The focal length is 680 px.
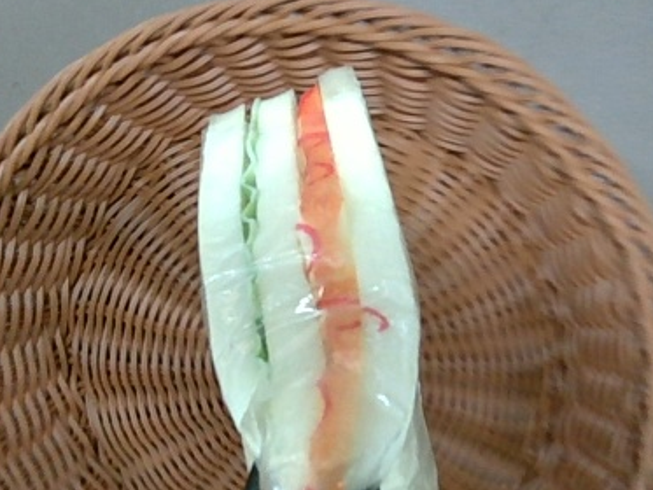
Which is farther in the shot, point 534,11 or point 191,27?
point 534,11

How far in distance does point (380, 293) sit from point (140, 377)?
0.635ft

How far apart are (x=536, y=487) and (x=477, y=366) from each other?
60mm

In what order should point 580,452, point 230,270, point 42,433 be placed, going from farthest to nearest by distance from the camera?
point 42,433, point 580,452, point 230,270

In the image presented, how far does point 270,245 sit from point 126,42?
0.129m

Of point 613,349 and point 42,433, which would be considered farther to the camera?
point 42,433

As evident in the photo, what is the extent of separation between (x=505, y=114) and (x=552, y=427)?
0.458 ft

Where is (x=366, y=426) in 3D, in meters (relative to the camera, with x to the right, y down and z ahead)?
(0.008, 0.037, 0.136)

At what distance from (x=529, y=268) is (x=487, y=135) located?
0.063m

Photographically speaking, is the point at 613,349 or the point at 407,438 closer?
the point at 407,438

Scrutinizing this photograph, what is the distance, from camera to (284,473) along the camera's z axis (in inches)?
5.20

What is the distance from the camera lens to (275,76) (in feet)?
0.882

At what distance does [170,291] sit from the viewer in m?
0.304

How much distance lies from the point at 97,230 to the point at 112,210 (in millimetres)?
11

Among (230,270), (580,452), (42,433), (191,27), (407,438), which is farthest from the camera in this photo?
(42,433)

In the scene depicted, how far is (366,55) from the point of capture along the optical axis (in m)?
0.249

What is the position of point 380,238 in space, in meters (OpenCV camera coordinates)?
(0.013, -0.001, 0.155)

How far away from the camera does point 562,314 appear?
0.923ft

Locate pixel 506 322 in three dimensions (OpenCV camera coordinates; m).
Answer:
(0.077, 0.033, 0.286)

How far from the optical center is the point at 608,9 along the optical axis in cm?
28.2

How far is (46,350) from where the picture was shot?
30.6 cm

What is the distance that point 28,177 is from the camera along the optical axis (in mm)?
267

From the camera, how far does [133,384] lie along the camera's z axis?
12.20 inches
